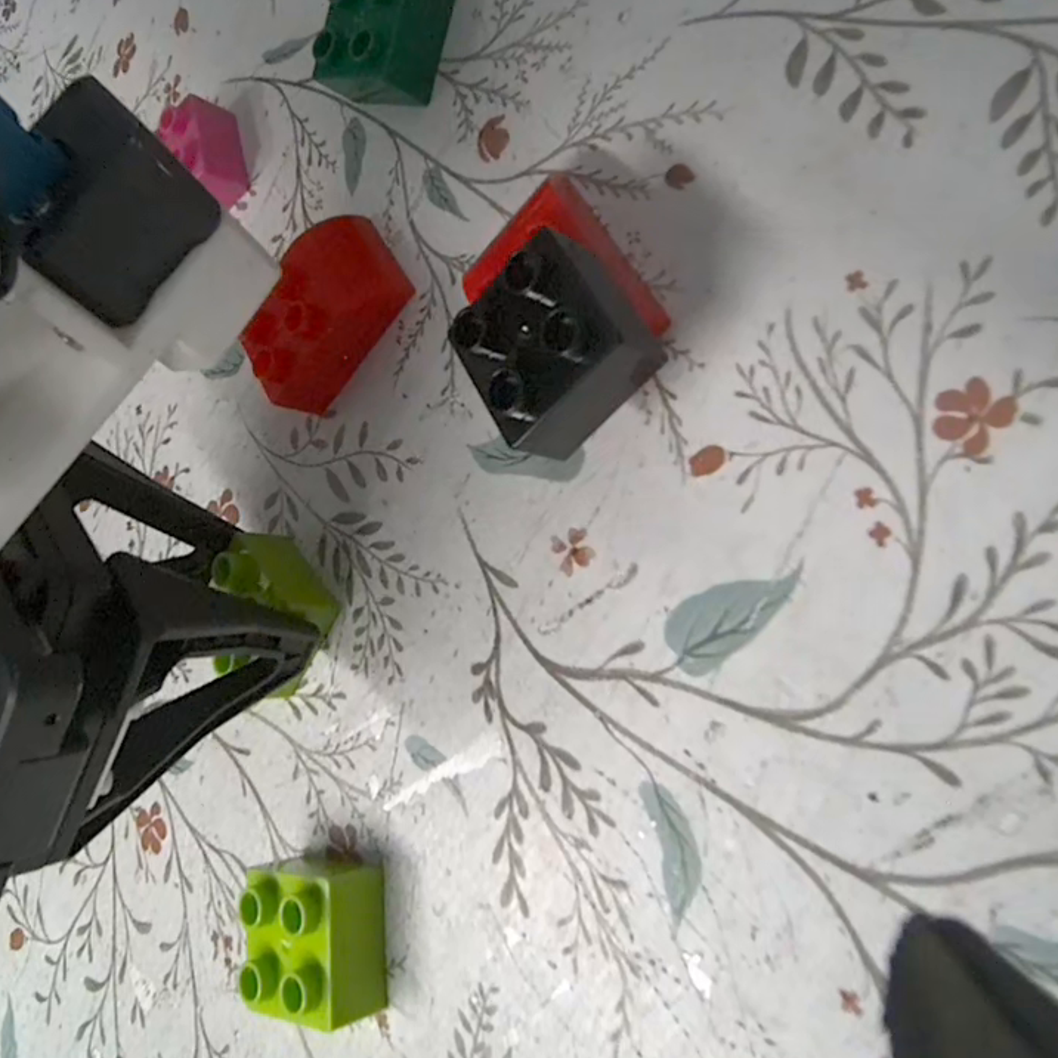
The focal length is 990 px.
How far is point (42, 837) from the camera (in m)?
0.20
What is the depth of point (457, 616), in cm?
25.2
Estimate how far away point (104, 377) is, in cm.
18.8
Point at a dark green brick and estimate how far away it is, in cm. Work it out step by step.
Location: (381, 30)
Endpoints: (325, 16), (443, 47)
Span in pixels = √((443 - 325)² + (47 - 16)²) = 122 px
Physical span ≈ 3.5 cm
Depth = focal length · physical span / span in pixels = 990 · 3.5 / 122 = 28.4 cm
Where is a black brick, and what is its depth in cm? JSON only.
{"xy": [550, 353], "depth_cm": 19.9}
